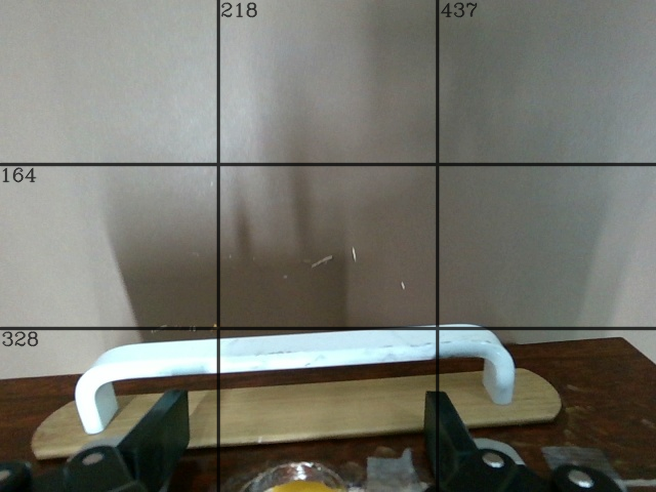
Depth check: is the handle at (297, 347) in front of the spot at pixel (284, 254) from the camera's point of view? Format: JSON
{"value": true}
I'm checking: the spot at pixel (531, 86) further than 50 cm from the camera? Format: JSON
{"value": false}
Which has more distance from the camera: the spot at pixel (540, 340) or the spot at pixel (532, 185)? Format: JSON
{"value": "spot at pixel (540, 340)"}
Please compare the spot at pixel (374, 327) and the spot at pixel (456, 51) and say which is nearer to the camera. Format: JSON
{"value": "spot at pixel (456, 51)"}
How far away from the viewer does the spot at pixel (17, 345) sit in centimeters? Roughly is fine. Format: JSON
{"value_cm": 32}
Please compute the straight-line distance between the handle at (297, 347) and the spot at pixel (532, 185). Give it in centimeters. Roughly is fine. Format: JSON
{"value_cm": 21}
